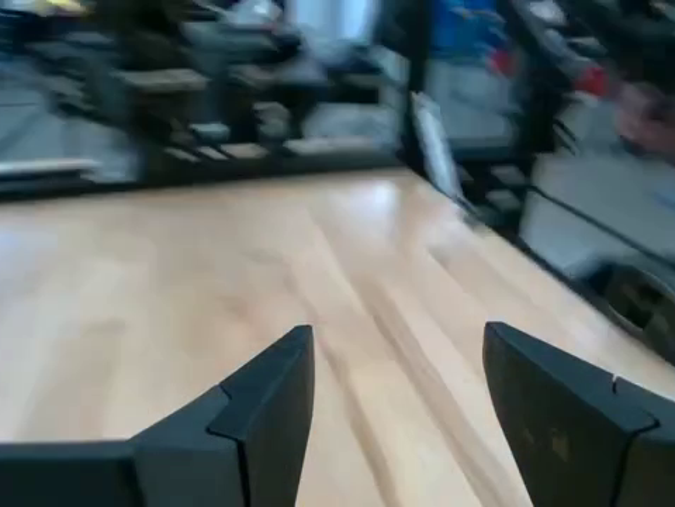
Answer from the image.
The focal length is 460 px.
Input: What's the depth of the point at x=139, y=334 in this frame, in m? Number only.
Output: 0.354
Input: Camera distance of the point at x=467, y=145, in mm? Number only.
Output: 773
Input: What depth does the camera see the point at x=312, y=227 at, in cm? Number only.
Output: 52.6
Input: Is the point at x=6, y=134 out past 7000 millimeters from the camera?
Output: no
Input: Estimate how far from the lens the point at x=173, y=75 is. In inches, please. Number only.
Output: 15.5
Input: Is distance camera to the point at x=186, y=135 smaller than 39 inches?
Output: yes
